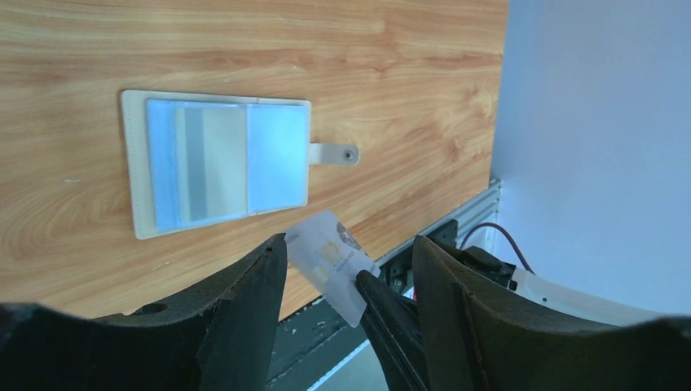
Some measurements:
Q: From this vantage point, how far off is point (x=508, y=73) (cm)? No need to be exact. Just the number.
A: 69
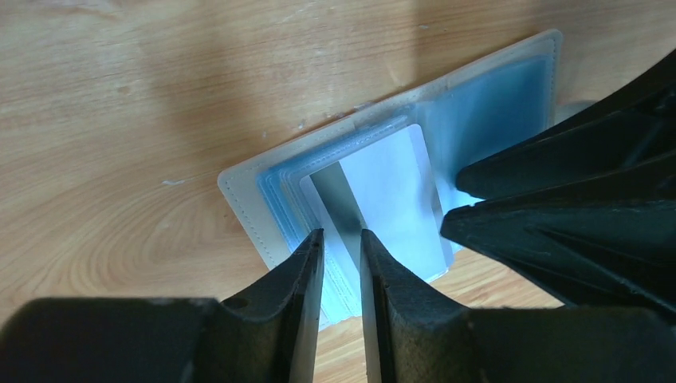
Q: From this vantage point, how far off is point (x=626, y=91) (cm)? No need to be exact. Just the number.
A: 12
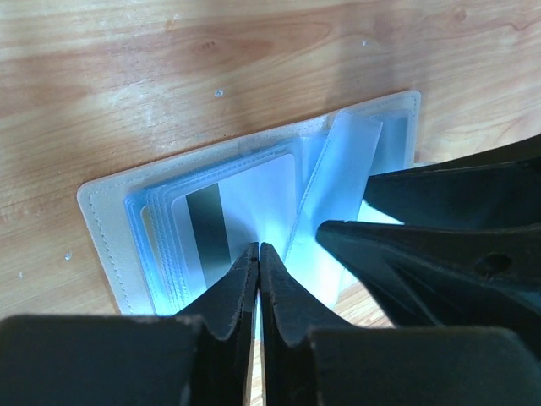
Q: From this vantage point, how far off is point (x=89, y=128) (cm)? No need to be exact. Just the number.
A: 11
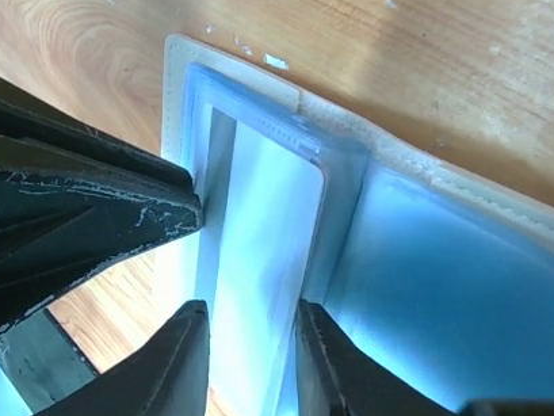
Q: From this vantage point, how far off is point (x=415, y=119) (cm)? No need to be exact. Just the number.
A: 13
